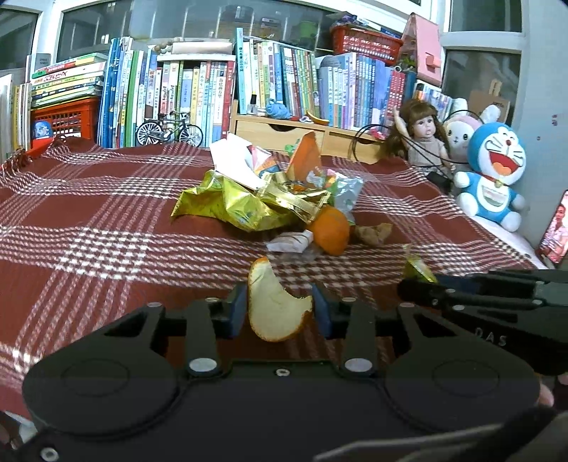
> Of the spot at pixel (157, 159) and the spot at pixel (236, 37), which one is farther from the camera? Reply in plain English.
Between the spot at pixel (236, 37) and the spot at pixel (157, 159), the more distant from the lens is the spot at pixel (236, 37).
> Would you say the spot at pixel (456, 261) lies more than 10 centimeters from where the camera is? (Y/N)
Y
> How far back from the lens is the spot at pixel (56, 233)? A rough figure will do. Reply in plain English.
The spot at pixel (56, 233) sits 21 centimeters from the camera.
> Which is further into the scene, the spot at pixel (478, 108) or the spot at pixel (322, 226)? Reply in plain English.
Seen from the camera, of the spot at pixel (478, 108) and the spot at pixel (322, 226) the further one is the spot at pixel (478, 108).
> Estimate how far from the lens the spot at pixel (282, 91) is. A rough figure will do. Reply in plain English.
The photo places the spot at pixel (282, 91) at a depth of 67 centimeters.
